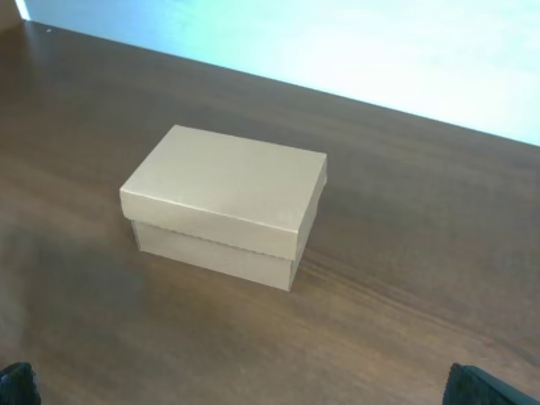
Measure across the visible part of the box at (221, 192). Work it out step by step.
Actual span ≈ 15.9 cm
Edge pixels: (201, 266), (236, 138)
Apparent span = sqrt((236 - 201)^2 + (266 - 138)^2) = 133 px
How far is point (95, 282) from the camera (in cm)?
49.8
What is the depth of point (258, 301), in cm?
47.9
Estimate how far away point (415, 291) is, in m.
0.49
